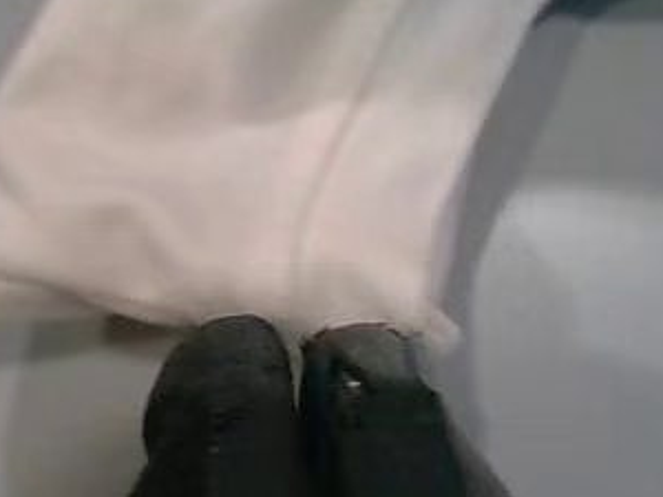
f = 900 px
- Need the farther of the spot at (352, 301) and the spot at (38, 352) from the camera.
- The spot at (38, 352).
- What is the depth value of the spot at (87, 292), in centimetres?
- 11.9 centimeters.
- Let me know the depth of the spot at (407, 345). Give it in centimetres.
- 9.3 centimeters.
- What's the distance between the spot at (352, 301) and the spot at (407, 345), in centimetres?
- 1.8 centimeters.
- Less than 20 centimeters from the camera: is that where the spot at (520, 60) is? Yes or no?
- Yes.
- what is distance of the spot at (341, 301) to the camera
Give it in centimetres.
- 11.0 centimeters.
- What's the z-distance of the spot at (478, 378) from the camera, in centimetres?
- 10.9 centimeters.
- In the actual world, the spot at (478, 378) is how far from the spot at (520, 60), in centimetres?
- 4.6 centimeters.
